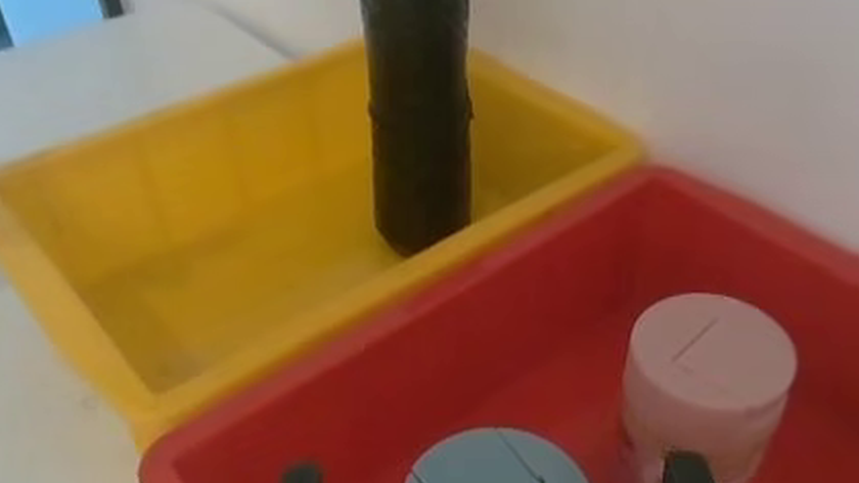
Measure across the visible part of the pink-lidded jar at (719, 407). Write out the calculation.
Physical size ≈ 4.7 cm
Opposite edges: (622, 407), (784, 407)
Size in the image = 784 − 622 = 162 px
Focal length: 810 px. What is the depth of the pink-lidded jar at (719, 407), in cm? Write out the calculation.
Distance = focal length × physical size ÷ size in the image = 810 × 4.7 ÷ 162 = 23.5 cm
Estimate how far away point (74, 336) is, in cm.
26.9
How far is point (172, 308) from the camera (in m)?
0.38
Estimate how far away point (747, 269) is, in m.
0.31
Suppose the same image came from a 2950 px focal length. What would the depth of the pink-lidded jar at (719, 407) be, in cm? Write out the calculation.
Distance = focal length × physical size ÷ size in the image = 2950 × 4.7 ÷ 162 = 85.6 cm
